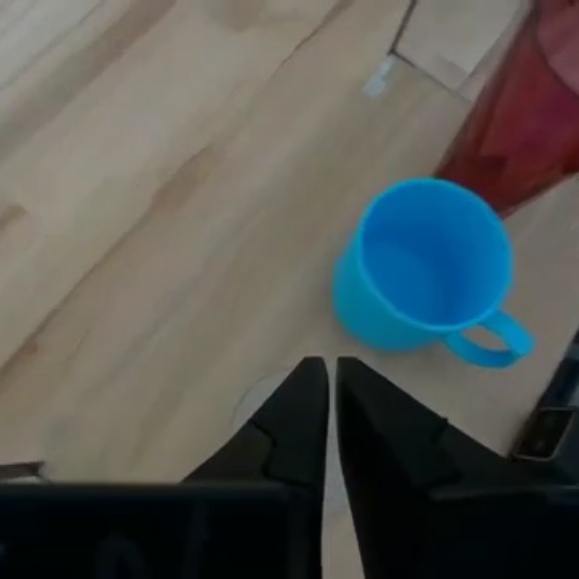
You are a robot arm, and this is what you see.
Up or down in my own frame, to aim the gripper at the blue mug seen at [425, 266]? Down
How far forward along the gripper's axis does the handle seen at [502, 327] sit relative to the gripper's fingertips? 6.7 in
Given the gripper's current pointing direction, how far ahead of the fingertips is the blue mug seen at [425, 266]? 9.6 in
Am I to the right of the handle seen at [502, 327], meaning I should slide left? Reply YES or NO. NO
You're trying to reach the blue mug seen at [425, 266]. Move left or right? Right
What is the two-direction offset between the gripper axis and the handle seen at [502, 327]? Right 4.4 in; down 2.4 in
